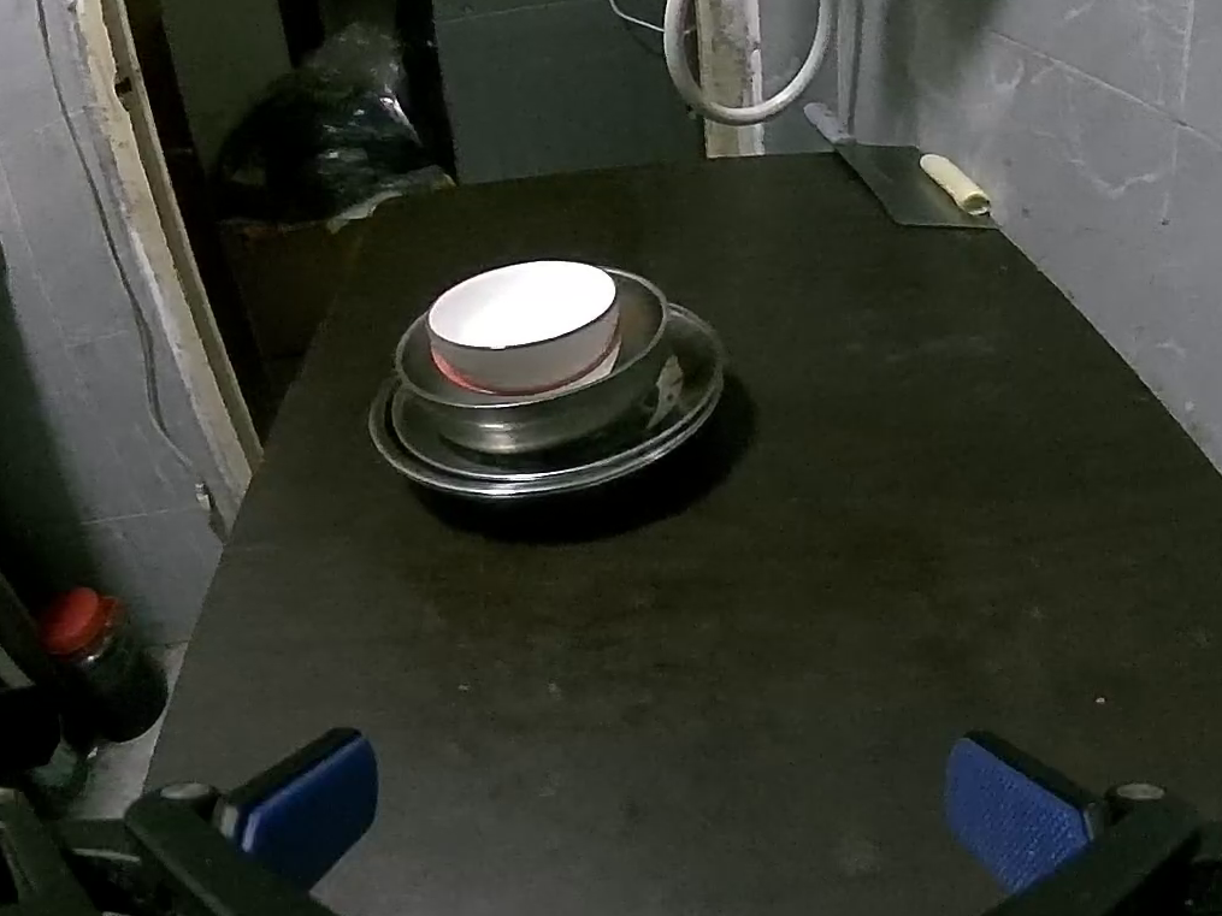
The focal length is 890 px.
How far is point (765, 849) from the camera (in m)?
0.26
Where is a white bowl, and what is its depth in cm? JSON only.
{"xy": [526, 325], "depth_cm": 36.8}
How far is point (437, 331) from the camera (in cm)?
37.1
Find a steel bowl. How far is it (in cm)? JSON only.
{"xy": [485, 423], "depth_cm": 36.5}
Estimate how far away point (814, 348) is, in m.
0.48
